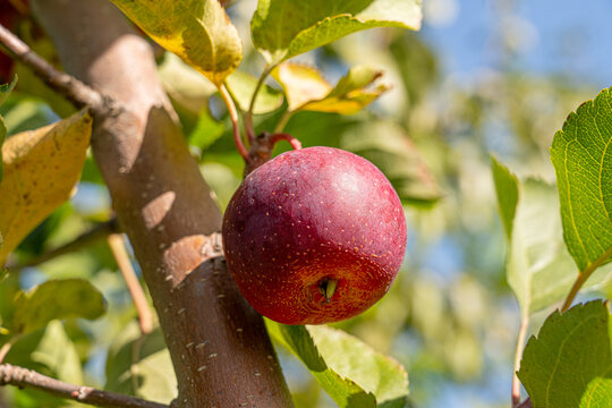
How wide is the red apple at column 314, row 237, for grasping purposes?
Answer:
6.4 cm.
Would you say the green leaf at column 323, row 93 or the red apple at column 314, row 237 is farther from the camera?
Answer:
The green leaf.
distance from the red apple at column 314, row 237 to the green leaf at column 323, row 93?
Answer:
12.9 cm.
